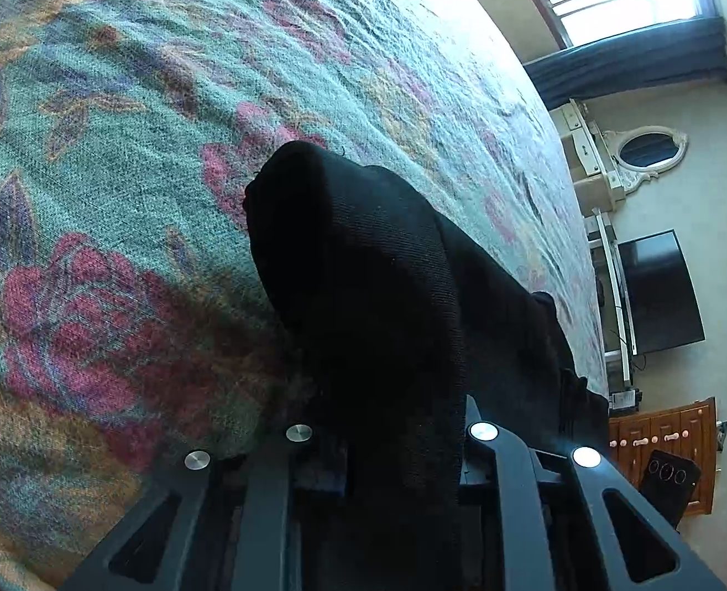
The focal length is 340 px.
Operator: depth of the spot at pixel (x=655, y=259) relative to the pants seen at (x=369, y=300), how much more
Robot: approximately 1592 mm
Operator: What's the depth to the dark screen seen at (x=662, y=295)?
Robot: approximately 1554 mm
Operator: Give me the range from the camera to the spot at pixel (x=234, y=407).
Robot: approximately 100 mm
Operator: Determine whether the spot at pixel (x=289, y=388) is located at a distance greater than 200 mm from the camera. (yes/no)
Robot: no
Operator: How far would I have to move to get from the dark screen seen at (x=662, y=295) to the pants seen at (x=369, y=300) in a straight line?
Robot: approximately 2395 mm
